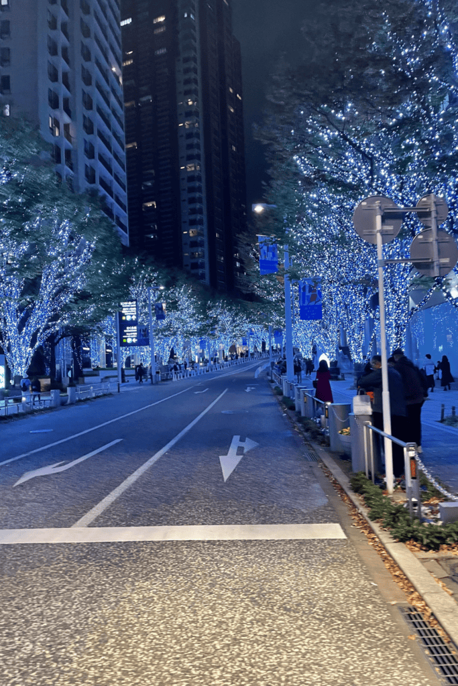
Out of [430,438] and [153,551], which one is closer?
[153,551]

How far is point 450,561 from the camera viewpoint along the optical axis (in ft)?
16.5

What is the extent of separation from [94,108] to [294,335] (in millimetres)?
36426

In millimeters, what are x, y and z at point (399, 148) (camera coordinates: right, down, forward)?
(3974, -4545, 14039)

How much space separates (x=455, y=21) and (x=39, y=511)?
12.4m

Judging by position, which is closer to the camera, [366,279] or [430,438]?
[430,438]

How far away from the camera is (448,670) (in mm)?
3332

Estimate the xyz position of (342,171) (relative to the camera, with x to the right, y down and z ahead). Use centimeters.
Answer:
(317, -481, 1683)

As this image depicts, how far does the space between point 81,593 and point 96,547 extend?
118 centimetres

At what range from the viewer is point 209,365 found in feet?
243

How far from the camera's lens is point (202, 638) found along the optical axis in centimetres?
372

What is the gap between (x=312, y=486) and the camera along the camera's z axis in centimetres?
841

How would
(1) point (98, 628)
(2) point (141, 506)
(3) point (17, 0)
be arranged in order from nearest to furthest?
(1) point (98, 628)
(2) point (141, 506)
(3) point (17, 0)

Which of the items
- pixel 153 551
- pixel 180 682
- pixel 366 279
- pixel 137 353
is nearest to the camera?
pixel 180 682

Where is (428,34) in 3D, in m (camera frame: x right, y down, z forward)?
(4.37, -6.76, 13.17)

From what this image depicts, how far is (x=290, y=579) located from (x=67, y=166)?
2449 inches

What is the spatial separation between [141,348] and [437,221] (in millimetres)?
53445

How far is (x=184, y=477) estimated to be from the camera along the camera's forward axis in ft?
30.6

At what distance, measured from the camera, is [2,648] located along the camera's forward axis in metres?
3.63

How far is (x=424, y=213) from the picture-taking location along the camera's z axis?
755cm

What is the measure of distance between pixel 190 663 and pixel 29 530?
3597mm

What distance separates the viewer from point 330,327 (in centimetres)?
3816

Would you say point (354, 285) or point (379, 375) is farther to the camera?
point (354, 285)
